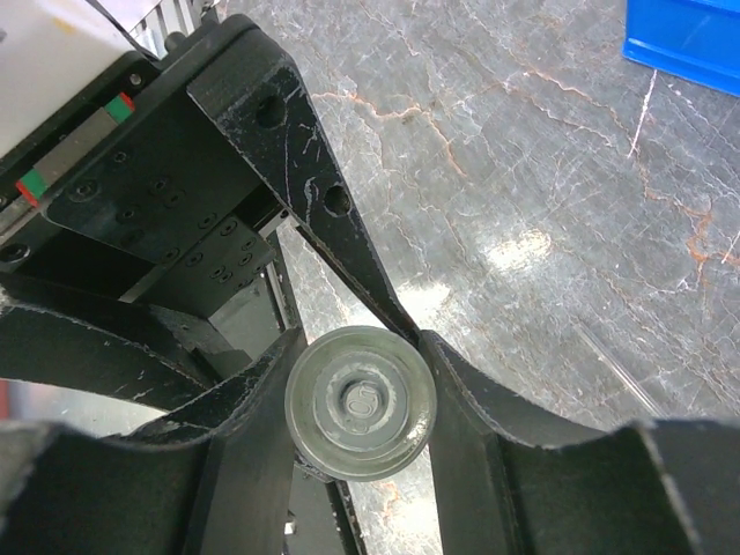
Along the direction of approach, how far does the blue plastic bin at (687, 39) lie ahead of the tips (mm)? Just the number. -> 199
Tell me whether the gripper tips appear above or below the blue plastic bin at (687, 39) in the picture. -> below
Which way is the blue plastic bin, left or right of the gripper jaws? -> right
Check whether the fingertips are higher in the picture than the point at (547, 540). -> yes
